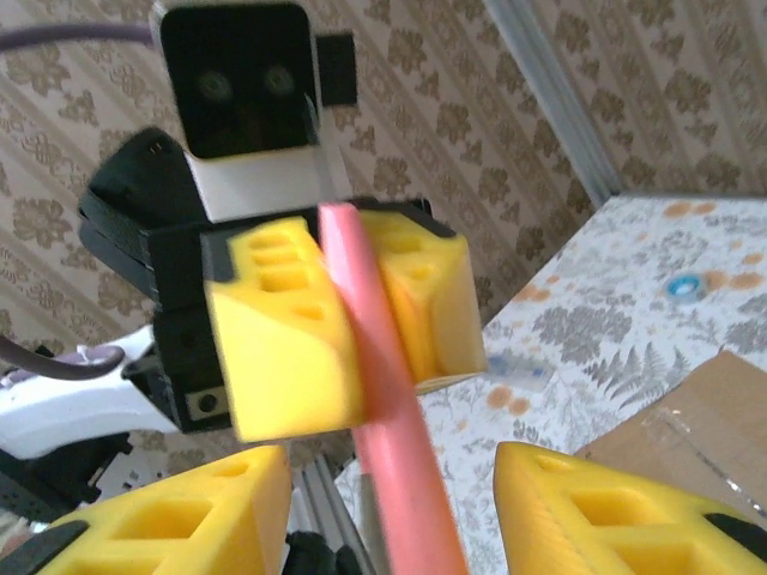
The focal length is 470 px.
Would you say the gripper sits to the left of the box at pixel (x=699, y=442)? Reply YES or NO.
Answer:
YES
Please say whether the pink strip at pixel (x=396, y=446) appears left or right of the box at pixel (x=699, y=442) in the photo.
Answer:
Left
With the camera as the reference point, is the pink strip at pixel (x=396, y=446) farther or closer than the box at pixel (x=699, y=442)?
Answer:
Closer
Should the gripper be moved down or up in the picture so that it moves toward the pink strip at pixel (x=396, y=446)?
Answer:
Up
